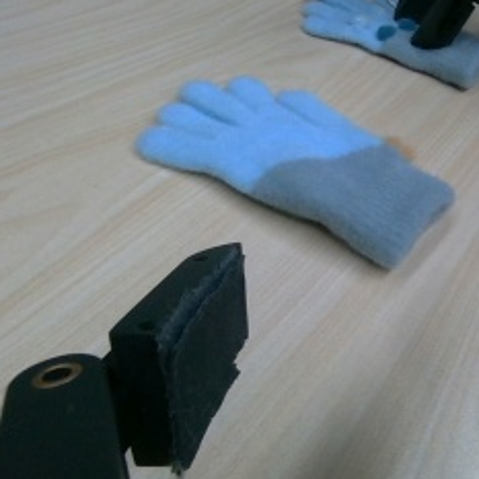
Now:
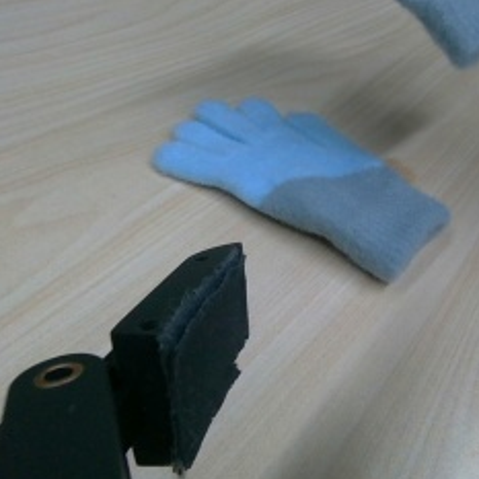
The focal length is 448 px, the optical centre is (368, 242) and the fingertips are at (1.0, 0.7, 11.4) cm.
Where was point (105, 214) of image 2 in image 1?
[87, 206]
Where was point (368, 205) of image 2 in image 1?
[366, 187]
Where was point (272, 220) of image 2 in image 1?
[264, 207]
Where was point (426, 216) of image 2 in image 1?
[428, 197]
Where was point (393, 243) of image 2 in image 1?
[394, 227]
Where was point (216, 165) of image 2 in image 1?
[204, 149]
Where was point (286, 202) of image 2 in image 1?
[279, 187]
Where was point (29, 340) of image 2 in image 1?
[7, 343]
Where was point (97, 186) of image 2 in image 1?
[78, 176]
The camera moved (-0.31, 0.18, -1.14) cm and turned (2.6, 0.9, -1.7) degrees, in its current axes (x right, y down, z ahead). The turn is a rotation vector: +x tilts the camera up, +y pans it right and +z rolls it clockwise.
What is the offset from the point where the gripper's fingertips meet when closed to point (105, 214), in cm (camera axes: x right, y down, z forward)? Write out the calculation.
Same point in image 1: (87, 206)
Lens distortion: small
Corrected for the turn = (87, 206) rotated by (-2.6, -0.9, 1.7) degrees = (79, 218)
Disparity in x = 79 - 105 = -26 px
Pixels from centre = 79 - 368 = -289 px
Depth = (focal length × move right - pixels from centre × move ahead) / disparity = (448 × (-0.31) - (-289) × (-1.14)) / (-26) = (-138.88 - 329.46) / (-26) = -468.34 / (-26) = 18.0 cm
Right of the camera = (x - centre x) × depth / focal length = (105 - 368) × 18.0 / 448 = -10.6 cm
Down from the camera = (y - centre y) × depth / focal length = (214 - 242) × 18.0 / 448 = -1.1 cm
From the fingertips = (right, down, depth) - fingertips = (-10.6, -1.1, 18.0) - (1.0, 0.7, 11.4) = (-11.6, -1.8, 6.6) cm
If I closed now, would that point be between the fingertips? no
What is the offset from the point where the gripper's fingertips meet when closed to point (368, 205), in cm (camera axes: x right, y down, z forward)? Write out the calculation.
Same point in image 1: (366, 187)
Lens distortion: small
Corrected for the turn = (366, 187) rotated by (-2.6, -0.9, 1.7) degrees = (360, 207)
Disparity in x = 360 - 368 = -8 px, too small to triangulate
Depth by eye ≈ 19.5 cm
Right of the camera = (x - centre x) × depth / focal length = (368 - 368) × 19.5 / 448 = 0.0 cm
Down from the camera = (y - centre y) × depth / focal length = (205 - 242) × 19.5 / 448 = -1.6 cm
From the fingertips = (right, down, depth) - fingertips = (0.0, -1.6, 19.5) - (1.0, 0.7, 11.4) = (-1.0, -2.3, 8.1) cm
If I closed now, would that point be between the fingertips? no
